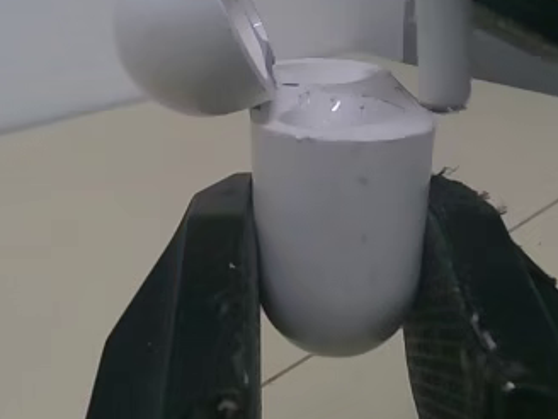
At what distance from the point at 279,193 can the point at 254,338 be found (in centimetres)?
1.7

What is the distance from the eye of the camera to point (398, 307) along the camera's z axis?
0.078m

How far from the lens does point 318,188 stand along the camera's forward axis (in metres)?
0.071

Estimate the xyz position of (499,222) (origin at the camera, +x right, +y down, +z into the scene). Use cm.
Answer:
(2.5, 0.1, 7.6)

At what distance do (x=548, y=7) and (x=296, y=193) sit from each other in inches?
1.37

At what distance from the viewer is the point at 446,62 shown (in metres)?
0.077

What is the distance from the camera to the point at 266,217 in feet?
0.252

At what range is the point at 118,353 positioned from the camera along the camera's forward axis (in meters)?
0.065

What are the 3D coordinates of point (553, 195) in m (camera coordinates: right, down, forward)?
(0.181, -0.010, 0.443)

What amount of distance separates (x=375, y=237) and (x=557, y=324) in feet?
0.064

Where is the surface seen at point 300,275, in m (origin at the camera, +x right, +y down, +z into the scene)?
(0.002, 0.007, 0.075)

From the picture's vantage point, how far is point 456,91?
3.09 inches

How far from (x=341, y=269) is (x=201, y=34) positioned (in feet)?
0.095

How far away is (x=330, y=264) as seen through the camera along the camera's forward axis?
7.4 cm

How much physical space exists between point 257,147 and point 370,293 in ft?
0.067

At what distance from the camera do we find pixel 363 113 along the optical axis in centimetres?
7.2

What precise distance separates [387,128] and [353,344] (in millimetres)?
25

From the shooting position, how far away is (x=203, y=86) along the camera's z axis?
0.234 feet
